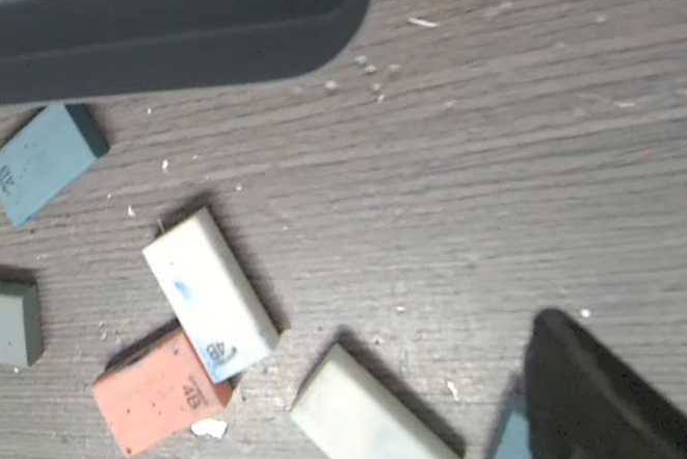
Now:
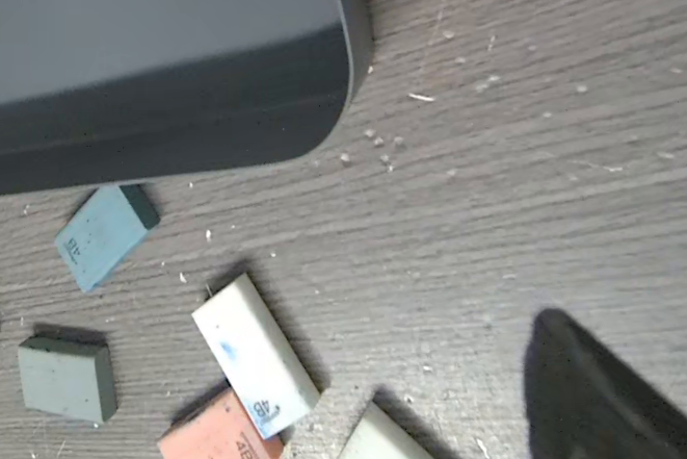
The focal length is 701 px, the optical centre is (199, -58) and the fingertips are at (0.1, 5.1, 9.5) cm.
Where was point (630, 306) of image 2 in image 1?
[626, 245]
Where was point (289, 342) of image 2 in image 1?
[250, 281]
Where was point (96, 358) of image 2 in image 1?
[23, 298]
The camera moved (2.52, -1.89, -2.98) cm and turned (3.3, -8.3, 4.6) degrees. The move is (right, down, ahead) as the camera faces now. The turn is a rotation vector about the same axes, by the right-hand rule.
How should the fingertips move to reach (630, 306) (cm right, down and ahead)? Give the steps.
Match in image 1: (626, 245)
Lens distortion: small
Without the rotation = (626, 245) rotated by (-3.3, 8.3, -4.6) degrees = (824, 287)
Shift in x = 824 − 630 = 194 px
Pixels from centre = 824 − 199 = 625 px
Depth = (focal length × move right − pixels from centre × move ahead) / shift = (701 × 2.52 − 625 × (-2.98)) / 194 = (1766.52 − (-1862.5)) / 194 = 3629.02 / 194 = 18.7 cm
Right of the camera ≈ 11.6 cm
Down from the camera ≈ 9.1 cm
Offset = (right, down, depth) − fingertips = (11.6, 9.1, 18.7) − (0.1, 5.1, 9.5) = (11.5, 4.0, 9.2) cm
Would the fingertips close on that exact spot? no
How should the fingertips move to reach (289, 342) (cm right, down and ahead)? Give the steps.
Match in image 1: (250, 281)
Lens distortion: small
Without the rotation = (250, 281) rotated by (-3.3, 8.3, -4.6) degrees = (388, 332)
Shift in x = 388 − 289 = 99 px
Pixels from centre = 388 − 199 = 189 px
Depth = (focal length × move right − pixels from centre × move ahead) / shift = (701 × 2.52 − 189 × (-2.98)) / 99 = (1766.52 − (-563.22)) / 99 = 2329.74 / 99 = 23.5 cm
Right of the camera ≈ 3.1 cm
Down from the camera ≈ 12.5 cm
Offset = (right, down, depth) − fingertips = (3.1, 12.5, 23.5) − (0.1, 5.1, 9.5) = (3.0, 7.4, 14.0) cm
Would the fingertips close on that exact spot? no
